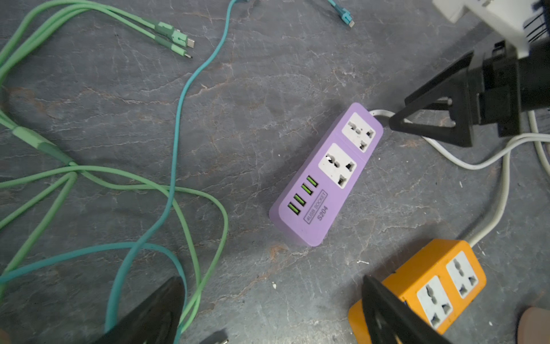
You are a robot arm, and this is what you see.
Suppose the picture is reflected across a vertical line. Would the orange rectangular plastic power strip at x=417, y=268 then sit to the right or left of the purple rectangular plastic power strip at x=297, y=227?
Left.
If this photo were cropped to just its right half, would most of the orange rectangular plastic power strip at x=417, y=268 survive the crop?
Yes.
